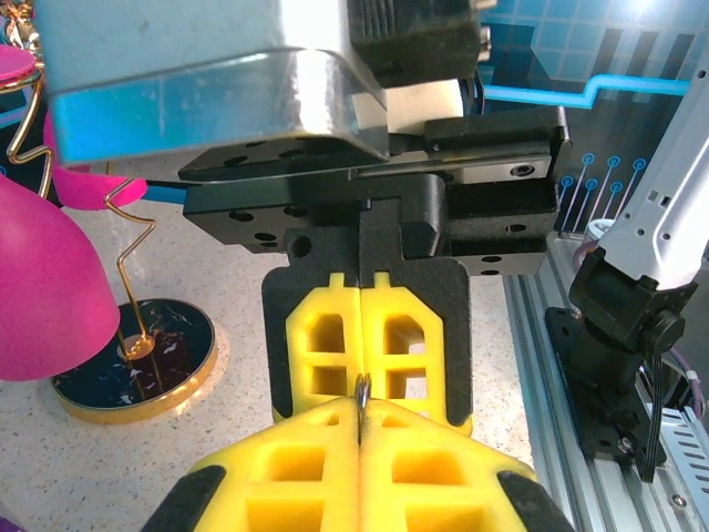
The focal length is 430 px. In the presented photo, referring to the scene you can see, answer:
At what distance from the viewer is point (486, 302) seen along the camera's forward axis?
55.2cm

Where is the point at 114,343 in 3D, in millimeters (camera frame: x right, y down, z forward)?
(-245, 79, 438)

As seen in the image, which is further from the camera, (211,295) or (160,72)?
(211,295)

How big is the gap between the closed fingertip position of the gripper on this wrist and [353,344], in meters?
0.019

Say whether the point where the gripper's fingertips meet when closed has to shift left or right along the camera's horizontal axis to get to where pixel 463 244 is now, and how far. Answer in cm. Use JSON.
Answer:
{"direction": "right", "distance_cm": 3.4}

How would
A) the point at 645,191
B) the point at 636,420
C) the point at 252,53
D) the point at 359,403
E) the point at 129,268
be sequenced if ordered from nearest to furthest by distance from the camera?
the point at 252,53 < the point at 359,403 < the point at 645,191 < the point at 636,420 < the point at 129,268

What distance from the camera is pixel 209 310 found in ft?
1.694

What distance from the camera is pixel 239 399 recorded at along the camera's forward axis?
41.5cm

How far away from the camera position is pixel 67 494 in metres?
0.335

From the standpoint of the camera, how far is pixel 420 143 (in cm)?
11.2

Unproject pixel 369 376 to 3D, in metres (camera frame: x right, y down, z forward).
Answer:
(0.004, 0.027, 0.103)

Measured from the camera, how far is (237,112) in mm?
49

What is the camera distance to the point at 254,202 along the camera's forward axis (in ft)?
0.372

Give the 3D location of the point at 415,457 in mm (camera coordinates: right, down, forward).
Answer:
(10, 32, 72)

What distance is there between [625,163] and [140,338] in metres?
0.689

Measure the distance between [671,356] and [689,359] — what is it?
41mm

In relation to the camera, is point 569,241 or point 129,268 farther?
point 569,241

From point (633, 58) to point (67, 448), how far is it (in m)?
0.771

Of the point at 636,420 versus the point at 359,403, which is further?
the point at 636,420

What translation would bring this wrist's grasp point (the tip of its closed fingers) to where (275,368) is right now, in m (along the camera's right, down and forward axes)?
(-0.021, -0.008, 0.017)

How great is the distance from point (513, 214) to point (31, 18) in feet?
1.057

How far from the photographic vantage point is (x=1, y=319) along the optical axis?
0.755 ft

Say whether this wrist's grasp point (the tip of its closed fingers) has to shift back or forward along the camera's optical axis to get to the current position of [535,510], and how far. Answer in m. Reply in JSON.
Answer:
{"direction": "back", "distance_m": 0.037}

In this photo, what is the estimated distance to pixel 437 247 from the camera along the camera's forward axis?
0.333 ft

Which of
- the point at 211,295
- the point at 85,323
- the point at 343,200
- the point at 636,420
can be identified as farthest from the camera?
the point at 211,295

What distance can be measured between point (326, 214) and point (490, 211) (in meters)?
0.047
